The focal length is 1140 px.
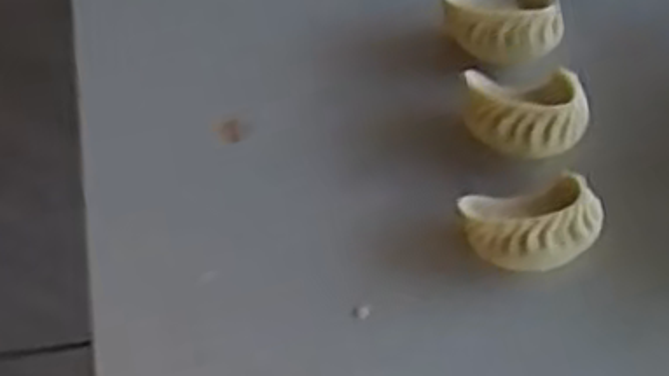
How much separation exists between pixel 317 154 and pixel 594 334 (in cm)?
17.7

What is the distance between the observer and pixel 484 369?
56.2 cm

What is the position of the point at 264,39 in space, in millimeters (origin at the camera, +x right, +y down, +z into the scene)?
(-40, -85, 663)

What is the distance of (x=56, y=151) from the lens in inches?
66.59

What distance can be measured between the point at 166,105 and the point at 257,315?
0.132 m

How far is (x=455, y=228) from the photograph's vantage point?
1.956 feet

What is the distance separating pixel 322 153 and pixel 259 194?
1.70 inches

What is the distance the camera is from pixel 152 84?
0.636 meters

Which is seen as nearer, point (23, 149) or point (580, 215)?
point (580, 215)

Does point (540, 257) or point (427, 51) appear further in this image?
point (427, 51)

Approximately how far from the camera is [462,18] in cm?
62.6

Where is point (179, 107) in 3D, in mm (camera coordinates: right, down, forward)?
(-85, -44, 632)

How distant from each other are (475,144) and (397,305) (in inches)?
3.95

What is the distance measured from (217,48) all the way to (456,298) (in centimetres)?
20.4

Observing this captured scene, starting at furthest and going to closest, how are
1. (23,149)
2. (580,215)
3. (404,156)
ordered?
(23,149)
(404,156)
(580,215)

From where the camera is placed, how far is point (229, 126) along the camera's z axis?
62.9 centimetres

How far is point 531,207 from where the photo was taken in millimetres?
570

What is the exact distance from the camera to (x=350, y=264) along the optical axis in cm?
59.5

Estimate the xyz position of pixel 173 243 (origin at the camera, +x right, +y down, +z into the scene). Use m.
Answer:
(-0.083, 0.029, 0.589)

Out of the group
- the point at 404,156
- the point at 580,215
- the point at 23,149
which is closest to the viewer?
the point at 580,215

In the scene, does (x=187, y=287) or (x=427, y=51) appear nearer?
(x=187, y=287)

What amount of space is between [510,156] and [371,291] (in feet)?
0.342

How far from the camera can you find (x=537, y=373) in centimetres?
55.8
